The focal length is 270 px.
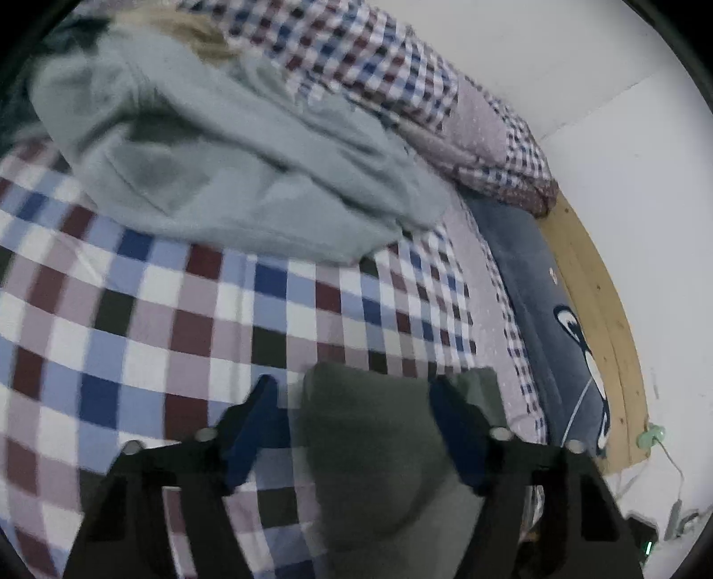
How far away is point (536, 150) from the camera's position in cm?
65.0

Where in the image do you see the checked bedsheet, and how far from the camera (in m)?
[147,321], 0.149 m

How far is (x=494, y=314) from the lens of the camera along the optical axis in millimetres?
591

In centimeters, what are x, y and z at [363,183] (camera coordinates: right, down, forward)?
(1.5, -14.2, 28.9)

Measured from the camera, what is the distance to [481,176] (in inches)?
27.14

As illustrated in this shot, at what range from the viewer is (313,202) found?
254mm

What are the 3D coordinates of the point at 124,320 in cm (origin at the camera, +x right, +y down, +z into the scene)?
(-15.0, 0.7, 13.7)

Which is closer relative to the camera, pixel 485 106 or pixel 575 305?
pixel 485 106

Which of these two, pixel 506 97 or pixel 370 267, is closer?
pixel 370 267

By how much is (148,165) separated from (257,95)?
0.174 meters

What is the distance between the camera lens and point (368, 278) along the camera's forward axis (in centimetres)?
31.0

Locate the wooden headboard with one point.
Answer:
[597, 312]

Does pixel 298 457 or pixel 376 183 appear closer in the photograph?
pixel 298 457

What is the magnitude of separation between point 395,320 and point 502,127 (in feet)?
2.377

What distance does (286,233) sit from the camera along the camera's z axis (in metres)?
0.230

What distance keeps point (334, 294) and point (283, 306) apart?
60 millimetres

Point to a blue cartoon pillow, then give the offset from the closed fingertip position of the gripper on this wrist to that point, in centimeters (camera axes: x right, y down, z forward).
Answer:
(548, 321), offset (55.5, -0.1, 49.2)

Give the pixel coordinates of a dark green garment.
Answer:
(370, 446)

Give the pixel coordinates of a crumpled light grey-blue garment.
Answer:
(223, 178)

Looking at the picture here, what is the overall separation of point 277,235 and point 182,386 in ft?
0.470

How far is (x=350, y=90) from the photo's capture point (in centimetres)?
43.9

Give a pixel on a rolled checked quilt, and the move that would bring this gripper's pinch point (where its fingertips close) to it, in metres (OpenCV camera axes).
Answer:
(401, 80), offset (0.108, -0.516, 0.292)

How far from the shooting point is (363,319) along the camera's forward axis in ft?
0.931
